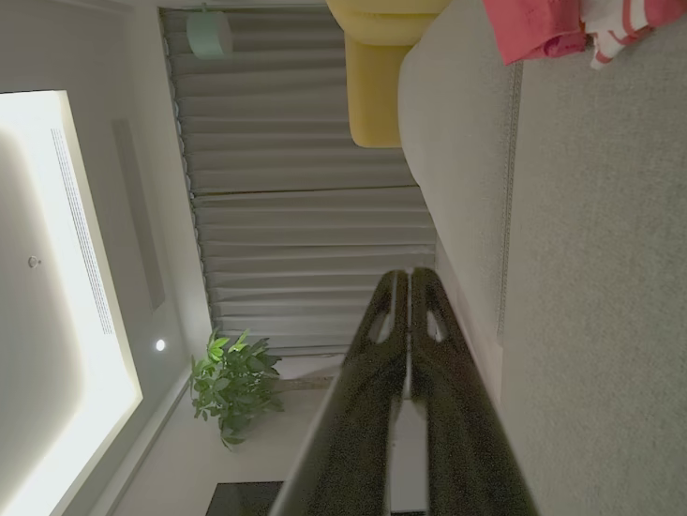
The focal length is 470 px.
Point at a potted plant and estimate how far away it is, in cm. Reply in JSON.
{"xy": [235, 374], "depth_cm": 323.2}
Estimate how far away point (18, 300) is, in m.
2.09
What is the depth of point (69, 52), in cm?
260.3
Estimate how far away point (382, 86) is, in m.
2.62
